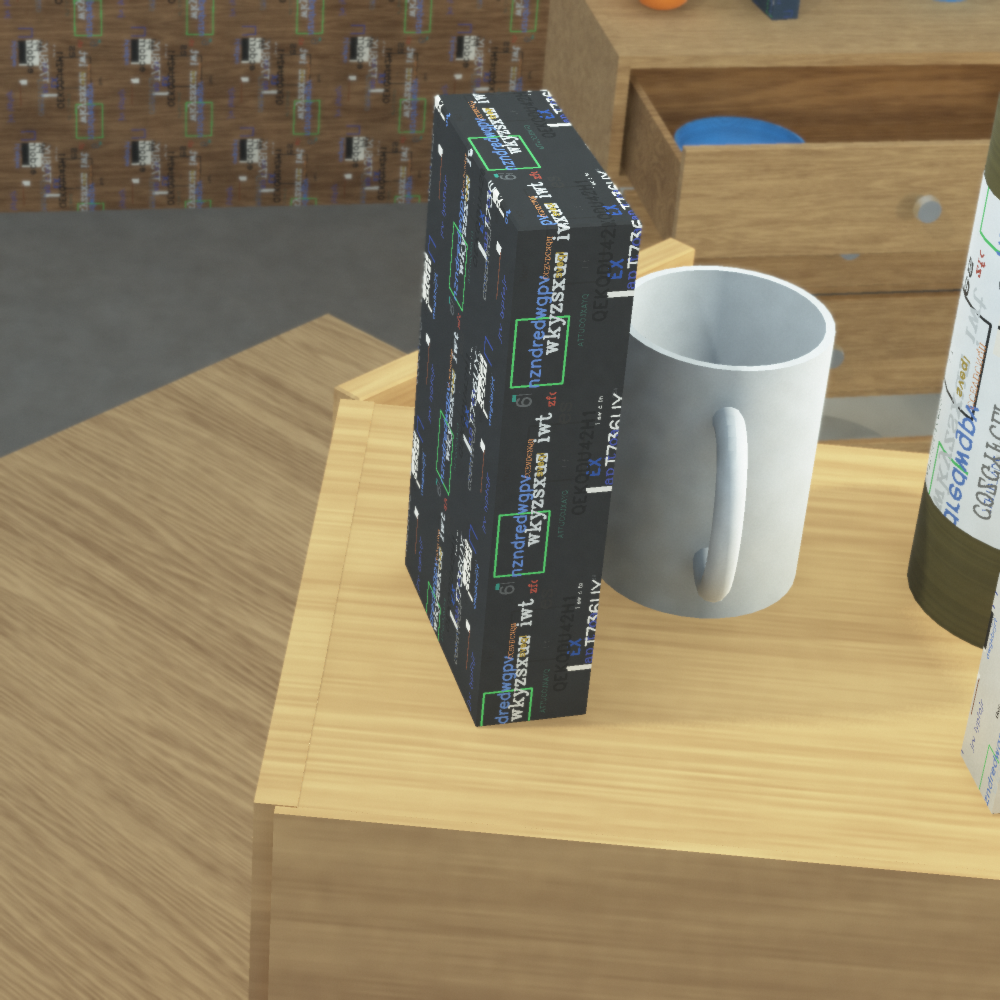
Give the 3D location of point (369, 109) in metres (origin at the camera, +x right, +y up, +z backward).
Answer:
(-0.190, 0.569, -3.679)

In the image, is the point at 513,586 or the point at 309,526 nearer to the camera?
the point at 513,586

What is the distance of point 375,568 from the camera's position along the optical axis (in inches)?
34.18

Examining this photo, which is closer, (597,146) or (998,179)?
(998,179)

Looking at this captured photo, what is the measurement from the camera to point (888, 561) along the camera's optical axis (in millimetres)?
896

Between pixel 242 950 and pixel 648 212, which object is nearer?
pixel 242 950

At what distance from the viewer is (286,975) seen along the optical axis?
2.589 feet

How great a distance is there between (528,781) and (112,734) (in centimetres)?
76.5

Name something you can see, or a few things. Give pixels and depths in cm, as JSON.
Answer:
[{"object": "mug", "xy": [715, 440], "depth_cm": 82.0}]

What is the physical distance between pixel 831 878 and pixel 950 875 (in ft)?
0.116

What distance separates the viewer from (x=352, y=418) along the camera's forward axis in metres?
0.951

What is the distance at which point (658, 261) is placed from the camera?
108.1cm

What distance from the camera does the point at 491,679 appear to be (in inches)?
31.00

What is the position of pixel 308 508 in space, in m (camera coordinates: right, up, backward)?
(-0.131, -0.006, -1.725)

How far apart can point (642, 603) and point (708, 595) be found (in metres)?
0.048

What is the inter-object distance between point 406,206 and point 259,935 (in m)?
3.033

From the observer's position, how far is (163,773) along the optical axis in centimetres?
147.4

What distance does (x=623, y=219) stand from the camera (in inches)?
28.04
